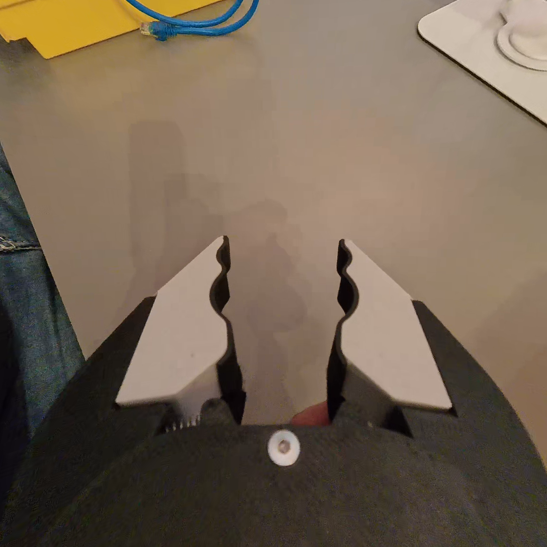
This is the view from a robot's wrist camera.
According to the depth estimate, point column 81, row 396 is 6 cm from the camera.
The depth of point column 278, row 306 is 20 cm.
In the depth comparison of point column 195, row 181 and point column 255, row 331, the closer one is point column 255, row 331.
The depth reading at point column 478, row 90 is 27 cm.
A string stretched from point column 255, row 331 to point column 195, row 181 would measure 15 cm.
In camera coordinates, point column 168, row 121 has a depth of 27 cm.
